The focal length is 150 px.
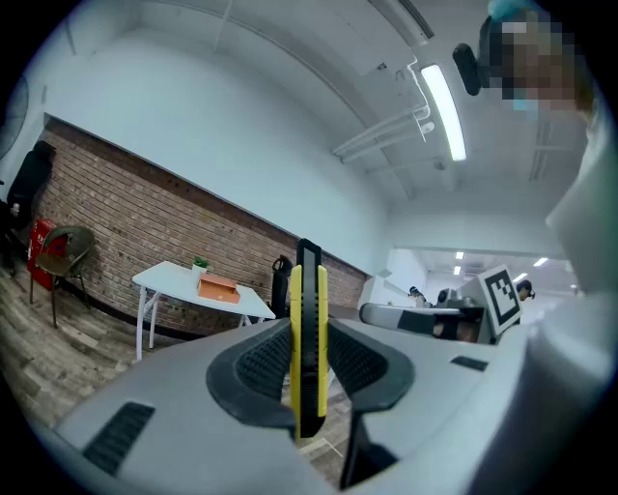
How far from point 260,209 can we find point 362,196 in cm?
172.1

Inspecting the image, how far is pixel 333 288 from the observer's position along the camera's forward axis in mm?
2156

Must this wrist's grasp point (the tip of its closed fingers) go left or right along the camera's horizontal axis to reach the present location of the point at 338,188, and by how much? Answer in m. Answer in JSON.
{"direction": "right", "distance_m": 0.411}

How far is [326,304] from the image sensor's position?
0.338ft

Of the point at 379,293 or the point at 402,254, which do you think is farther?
the point at 402,254

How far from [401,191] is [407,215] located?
1.540 ft

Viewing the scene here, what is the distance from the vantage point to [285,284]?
1.065 meters

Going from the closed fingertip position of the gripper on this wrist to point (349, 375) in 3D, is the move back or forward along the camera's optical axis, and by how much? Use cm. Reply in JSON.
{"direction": "back", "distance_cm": 4.0}

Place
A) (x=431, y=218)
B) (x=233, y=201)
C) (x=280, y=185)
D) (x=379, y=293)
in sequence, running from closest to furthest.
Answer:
1. (x=233, y=201)
2. (x=280, y=185)
3. (x=431, y=218)
4. (x=379, y=293)

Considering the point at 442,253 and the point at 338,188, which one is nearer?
the point at 338,188

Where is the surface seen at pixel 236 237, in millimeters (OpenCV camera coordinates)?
(-704, -99, 1328)

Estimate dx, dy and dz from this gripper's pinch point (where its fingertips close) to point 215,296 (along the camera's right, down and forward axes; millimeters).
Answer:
(-514, 213, 586)

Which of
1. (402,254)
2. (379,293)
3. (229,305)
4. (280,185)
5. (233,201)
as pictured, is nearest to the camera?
(229,305)

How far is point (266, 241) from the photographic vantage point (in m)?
1.519

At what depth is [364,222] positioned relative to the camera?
7.597ft

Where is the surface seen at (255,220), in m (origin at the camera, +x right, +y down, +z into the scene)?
(-0.545, -0.274, 1.432)

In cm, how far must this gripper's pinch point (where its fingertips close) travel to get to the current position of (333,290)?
216.8

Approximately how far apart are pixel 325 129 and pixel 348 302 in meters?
2.762

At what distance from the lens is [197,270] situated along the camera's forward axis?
84.8 cm

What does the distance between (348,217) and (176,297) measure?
2072mm

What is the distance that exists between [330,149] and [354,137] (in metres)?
0.376

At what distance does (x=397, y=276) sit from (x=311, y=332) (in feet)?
12.788

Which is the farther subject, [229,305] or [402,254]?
[402,254]

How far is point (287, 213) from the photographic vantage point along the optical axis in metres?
1.499

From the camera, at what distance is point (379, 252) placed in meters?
2.618

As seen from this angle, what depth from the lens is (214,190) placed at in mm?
1074

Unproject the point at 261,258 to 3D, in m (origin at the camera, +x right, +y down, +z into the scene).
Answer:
(-0.498, 0.117, 1.489)
